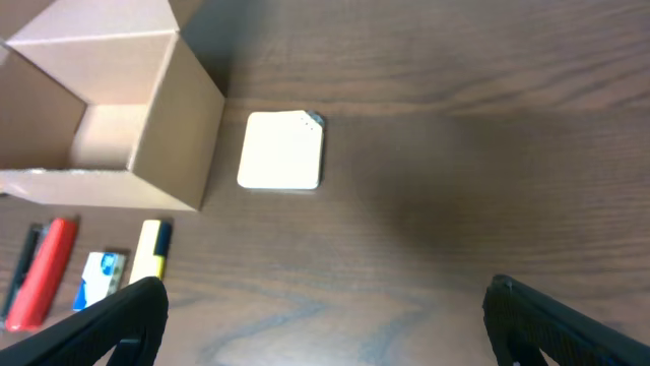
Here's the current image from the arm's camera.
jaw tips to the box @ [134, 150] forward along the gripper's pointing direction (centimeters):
15.6
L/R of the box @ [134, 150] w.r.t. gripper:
left
